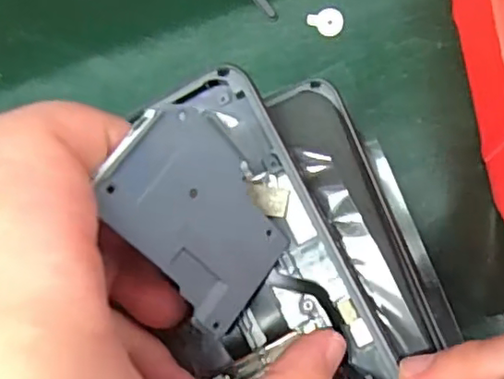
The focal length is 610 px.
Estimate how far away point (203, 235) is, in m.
0.14
